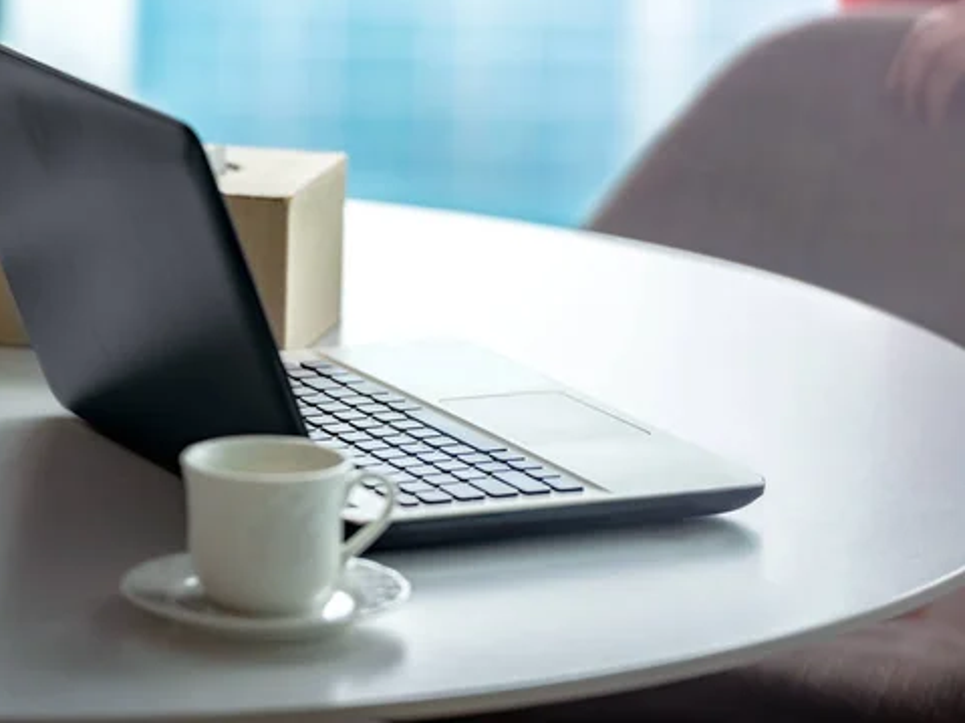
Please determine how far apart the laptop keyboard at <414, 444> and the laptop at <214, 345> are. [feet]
The distance is about 0.6 ft.

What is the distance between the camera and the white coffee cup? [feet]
The white coffee cup sits about 5.0 ft away.

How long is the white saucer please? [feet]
I'd say 0.5 ft.

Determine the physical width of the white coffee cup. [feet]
Roughly 0.3 ft.

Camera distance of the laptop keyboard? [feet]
5.9 ft.

